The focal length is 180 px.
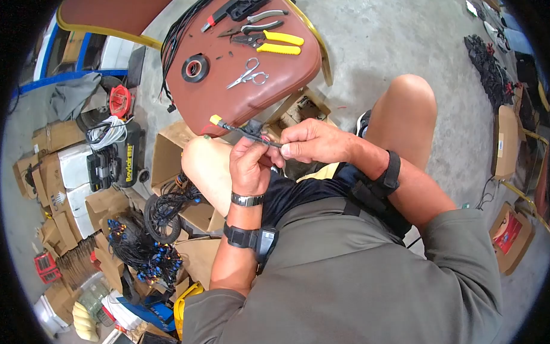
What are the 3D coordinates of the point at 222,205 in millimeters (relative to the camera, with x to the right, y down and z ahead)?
(-127, 79, 423)

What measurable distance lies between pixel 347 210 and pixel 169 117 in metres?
1.124

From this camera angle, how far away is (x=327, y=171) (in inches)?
22.15

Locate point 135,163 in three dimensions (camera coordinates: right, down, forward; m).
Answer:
(-1.023, -0.073, 1.068)

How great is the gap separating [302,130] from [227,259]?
0.874 feet

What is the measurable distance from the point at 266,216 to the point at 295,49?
0.369 m

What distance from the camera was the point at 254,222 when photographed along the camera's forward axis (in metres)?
0.331

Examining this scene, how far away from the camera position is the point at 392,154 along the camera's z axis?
0.258 metres

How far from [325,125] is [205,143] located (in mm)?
262

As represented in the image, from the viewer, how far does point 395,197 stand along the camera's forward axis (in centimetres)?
26.2

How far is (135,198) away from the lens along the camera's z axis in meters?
1.310

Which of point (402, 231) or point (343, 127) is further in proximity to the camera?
point (343, 127)

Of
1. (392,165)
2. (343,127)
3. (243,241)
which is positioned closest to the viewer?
(392,165)

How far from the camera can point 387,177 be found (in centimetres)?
25.1

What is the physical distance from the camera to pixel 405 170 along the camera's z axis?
0.813 ft

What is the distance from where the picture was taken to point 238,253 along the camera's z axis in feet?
1.025

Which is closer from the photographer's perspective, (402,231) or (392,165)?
(392,165)

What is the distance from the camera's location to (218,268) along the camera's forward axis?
312mm

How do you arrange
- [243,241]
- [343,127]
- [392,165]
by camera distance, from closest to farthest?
1. [392,165]
2. [243,241]
3. [343,127]

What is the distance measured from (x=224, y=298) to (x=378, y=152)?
35.2 cm

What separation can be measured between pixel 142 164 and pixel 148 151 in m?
0.156

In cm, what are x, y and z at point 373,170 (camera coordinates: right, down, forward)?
(15.9, -0.3, 26.7)
